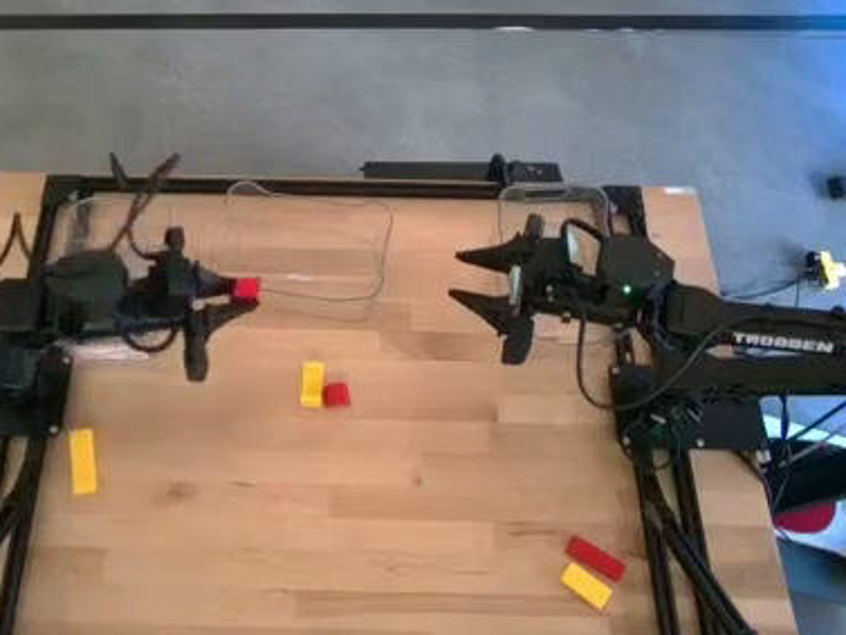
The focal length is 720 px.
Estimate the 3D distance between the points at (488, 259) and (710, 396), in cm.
33.3
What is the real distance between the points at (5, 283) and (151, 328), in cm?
16.2
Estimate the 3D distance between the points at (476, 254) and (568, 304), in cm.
12.3
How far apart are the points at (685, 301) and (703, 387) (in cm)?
15.6
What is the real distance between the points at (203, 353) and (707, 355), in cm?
63.1
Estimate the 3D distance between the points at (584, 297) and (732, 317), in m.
0.154
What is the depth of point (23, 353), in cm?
92.8
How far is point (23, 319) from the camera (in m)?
0.762
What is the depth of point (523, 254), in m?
0.861
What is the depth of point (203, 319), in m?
0.815
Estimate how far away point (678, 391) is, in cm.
90.3
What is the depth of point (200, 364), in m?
0.783
